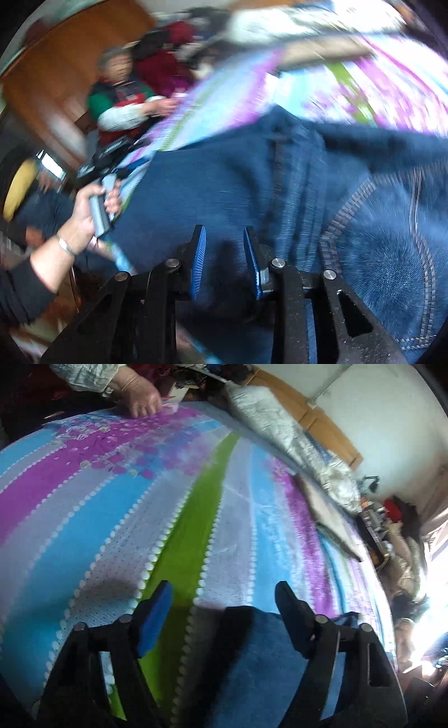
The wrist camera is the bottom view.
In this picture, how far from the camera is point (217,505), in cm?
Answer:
25.5 centimetres
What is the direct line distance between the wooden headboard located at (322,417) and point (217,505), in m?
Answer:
1.600 metres
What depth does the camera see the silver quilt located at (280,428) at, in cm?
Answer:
85.6 centimetres
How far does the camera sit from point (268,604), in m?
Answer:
0.196 metres
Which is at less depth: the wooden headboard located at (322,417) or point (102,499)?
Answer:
point (102,499)
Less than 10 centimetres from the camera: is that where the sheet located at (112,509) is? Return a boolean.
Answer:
false
